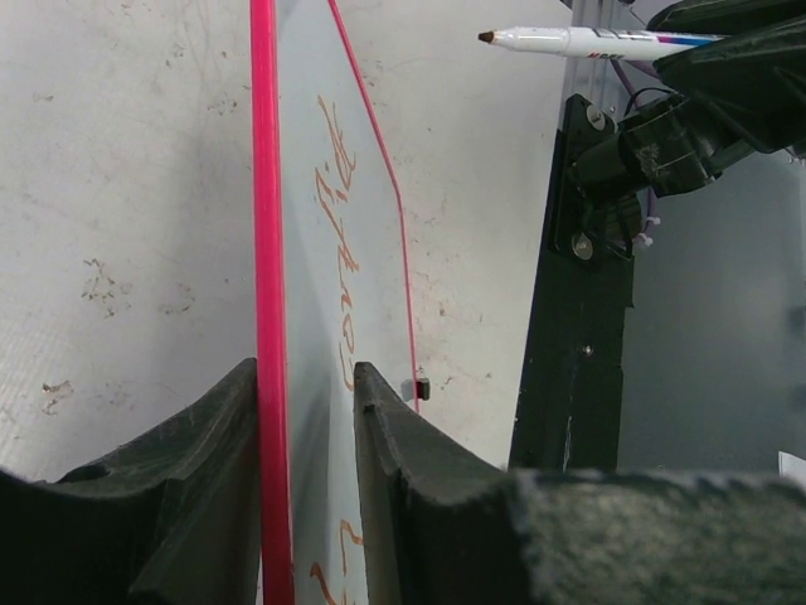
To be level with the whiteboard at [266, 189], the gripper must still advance 1.9 cm.
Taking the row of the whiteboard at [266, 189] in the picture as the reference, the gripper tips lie below it.
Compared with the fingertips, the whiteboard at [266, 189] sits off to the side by 0.9 cm to the left.
